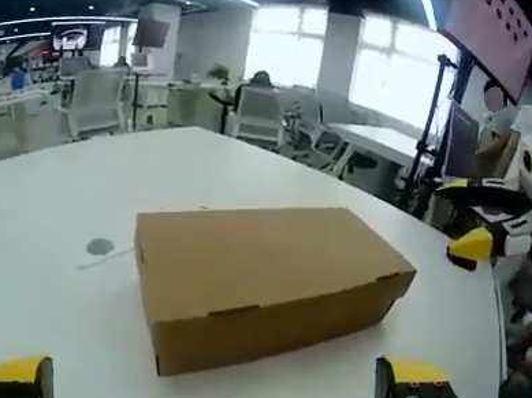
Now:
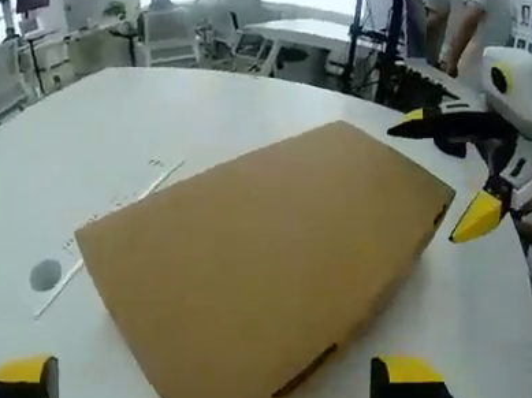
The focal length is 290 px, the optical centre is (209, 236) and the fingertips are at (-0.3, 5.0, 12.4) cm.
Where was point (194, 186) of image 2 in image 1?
[224, 215]
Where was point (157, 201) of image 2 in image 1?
[197, 215]
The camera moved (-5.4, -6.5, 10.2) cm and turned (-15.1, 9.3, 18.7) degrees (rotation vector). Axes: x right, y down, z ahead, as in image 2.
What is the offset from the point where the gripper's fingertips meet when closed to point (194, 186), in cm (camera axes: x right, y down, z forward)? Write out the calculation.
Match in image 1: (224, 215)
Lens distortion: small
With the camera's turn undone = (224, 215) rotated by (15.1, -9.3, -18.7) degrees = (156, 140)
Parallax in y = 140 − 186 = -46 px
Pixels from centre = 140 − 236 = -96 px
Depth = (focal length × move down − pixels from centre × move ahead) ÷ parallax = (290 × (-6.5) − (-96) × 10.2) ÷ (-46) = (-1885 − (-979.2)) ÷ (-46) = -905.8 ÷ (-46) = 19.7 cm
Right of the camera = (x − centre x) × depth ÷ focal length = (194 − 209) × 19.7 ÷ 290 = -1.0 cm
Down from the camera = (y − centre y) × depth ÷ focal length = (186 − 236) × 19.7 ÷ 290 = -3.4 cm
Offset = (right, down, depth) − fingertips = (-1.0, -3.4, 19.7) − (-0.3, 5.0, 12.4) = (-0.7, -8.4, 7.3) cm
Between the fingers? no
